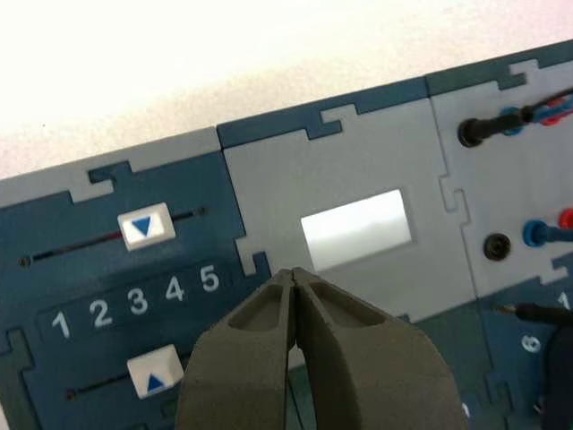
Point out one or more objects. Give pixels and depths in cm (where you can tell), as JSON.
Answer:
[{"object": "white knob", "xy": [154, 369], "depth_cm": 14.3}, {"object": "white window", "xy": [356, 229]}, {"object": "top slider", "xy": [147, 227], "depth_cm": 14.1}]

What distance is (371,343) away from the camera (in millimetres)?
81

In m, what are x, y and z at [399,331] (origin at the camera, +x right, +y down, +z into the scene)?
(0.025, 0.025, 0.086)

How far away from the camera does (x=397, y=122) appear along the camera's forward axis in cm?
17.9

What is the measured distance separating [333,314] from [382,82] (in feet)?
0.69

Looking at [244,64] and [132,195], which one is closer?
[132,195]

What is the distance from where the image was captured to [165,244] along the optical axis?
0.509 ft

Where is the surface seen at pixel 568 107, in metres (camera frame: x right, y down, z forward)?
(0.128, -0.049, 0.183)

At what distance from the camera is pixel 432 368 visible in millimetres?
73

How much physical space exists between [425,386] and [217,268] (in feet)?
0.34

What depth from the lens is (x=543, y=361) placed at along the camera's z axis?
0.20 m

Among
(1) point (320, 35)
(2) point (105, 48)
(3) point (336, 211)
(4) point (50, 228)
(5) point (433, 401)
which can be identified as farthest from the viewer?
(1) point (320, 35)

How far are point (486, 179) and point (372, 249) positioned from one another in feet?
0.22

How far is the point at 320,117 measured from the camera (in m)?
0.17

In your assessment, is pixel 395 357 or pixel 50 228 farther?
pixel 50 228

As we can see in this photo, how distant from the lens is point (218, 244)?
16.1 centimetres

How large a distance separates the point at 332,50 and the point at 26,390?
24.9 cm

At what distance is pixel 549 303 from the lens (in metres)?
0.20
